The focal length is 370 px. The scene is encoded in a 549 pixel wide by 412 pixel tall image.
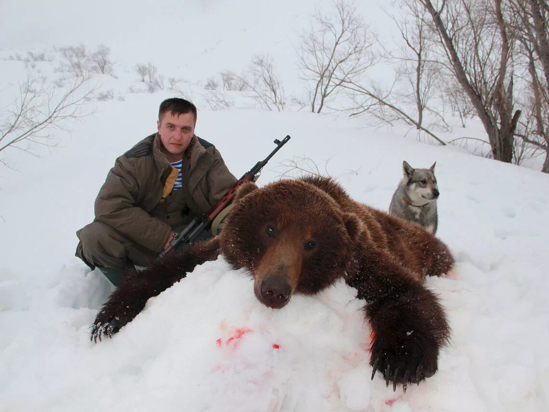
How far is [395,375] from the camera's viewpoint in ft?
4.85

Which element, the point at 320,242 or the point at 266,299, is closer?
the point at 266,299

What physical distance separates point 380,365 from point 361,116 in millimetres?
13784

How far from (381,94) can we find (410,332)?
47.6ft

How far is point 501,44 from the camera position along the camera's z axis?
355 inches

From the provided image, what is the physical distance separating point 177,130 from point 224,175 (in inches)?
25.1

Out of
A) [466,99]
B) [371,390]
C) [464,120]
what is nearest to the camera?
[371,390]

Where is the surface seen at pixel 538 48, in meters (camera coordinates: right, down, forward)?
(5.66, -3.38, 7.82)

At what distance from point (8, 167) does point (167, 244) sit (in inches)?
279

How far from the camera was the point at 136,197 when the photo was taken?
3.45 meters

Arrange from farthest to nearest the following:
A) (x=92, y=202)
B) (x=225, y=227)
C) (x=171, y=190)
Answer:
(x=92, y=202)
(x=171, y=190)
(x=225, y=227)

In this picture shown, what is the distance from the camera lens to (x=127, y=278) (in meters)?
2.42

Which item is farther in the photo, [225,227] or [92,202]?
[92,202]

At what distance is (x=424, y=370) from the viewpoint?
1.50 m

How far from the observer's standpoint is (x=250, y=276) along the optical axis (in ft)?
6.58

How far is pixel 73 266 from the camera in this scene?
346 cm

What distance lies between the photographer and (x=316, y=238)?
191 cm

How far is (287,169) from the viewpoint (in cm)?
913

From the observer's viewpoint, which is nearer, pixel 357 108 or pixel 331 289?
pixel 331 289

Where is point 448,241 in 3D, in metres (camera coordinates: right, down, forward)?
(2.33, 0.48, 4.92)

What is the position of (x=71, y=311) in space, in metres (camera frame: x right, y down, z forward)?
(-1.40, 0.73, 2.61)

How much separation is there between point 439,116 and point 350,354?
16632 mm

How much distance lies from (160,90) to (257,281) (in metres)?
21.9
